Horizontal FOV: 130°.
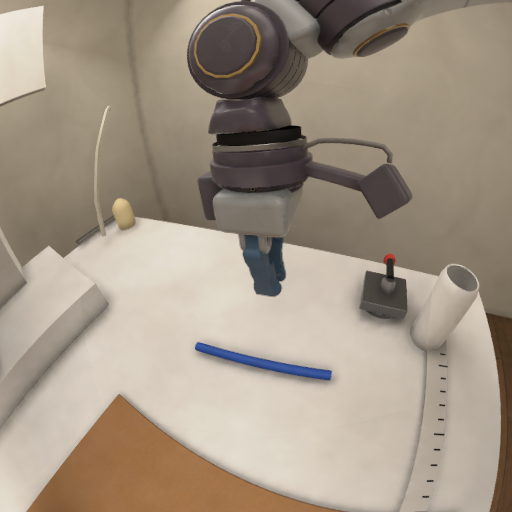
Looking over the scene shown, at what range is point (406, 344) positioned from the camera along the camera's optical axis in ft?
1.013

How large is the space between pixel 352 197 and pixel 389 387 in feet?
3.539

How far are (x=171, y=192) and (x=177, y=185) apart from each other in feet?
0.382

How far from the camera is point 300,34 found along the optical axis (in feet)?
0.227

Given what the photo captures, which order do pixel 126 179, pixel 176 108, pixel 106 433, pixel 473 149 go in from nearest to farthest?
pixel 106 433, pixel 473 149, pixel 176 108, pixel 126 179

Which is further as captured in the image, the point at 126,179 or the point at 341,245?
the point at 126,179

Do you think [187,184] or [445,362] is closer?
[445,362]

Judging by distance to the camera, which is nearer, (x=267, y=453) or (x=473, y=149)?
(x=267, y=453)

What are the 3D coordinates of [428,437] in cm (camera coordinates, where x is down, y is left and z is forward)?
(25.0, -23.7, 17.1)

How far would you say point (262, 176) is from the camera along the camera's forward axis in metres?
0.118

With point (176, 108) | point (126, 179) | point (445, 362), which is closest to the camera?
point (445, 362)

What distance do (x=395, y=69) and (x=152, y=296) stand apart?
130.1cm

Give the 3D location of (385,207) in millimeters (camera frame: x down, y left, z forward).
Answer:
(-25, -67, 102)

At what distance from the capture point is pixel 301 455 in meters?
0.203

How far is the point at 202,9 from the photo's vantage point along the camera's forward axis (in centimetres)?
74.2

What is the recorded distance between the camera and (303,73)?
112 millimetres

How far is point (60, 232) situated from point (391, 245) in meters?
2.114

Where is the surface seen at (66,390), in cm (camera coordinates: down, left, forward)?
(25.5, 35.9, 26.5)

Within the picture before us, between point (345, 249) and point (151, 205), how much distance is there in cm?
160.2

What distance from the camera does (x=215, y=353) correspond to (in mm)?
333

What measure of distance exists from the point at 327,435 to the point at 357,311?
0.232 metres

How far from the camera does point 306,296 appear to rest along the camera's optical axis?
0.432 metres

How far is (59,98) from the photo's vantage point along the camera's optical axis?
0.787 meters
